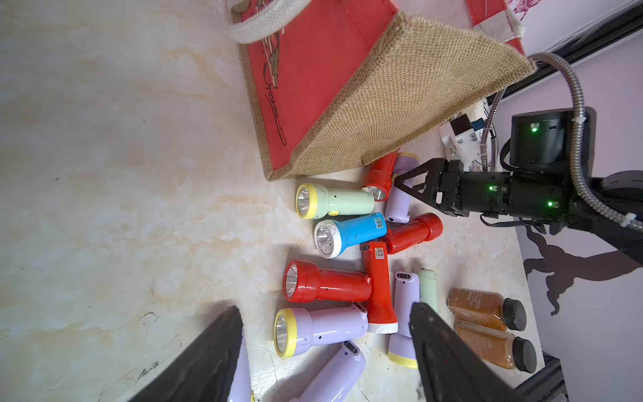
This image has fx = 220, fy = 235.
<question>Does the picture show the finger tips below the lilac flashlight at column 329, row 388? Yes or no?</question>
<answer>no</answer>
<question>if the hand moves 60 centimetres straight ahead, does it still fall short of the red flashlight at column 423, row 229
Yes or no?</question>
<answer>no</answer>
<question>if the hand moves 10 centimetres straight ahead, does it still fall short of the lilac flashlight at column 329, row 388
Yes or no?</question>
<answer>no</answer>
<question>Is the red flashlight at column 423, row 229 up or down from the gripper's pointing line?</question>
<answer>down</answer>
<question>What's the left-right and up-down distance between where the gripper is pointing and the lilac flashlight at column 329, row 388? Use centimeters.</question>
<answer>right 0.6 centimetres, down 21.7 centimetres</answer>
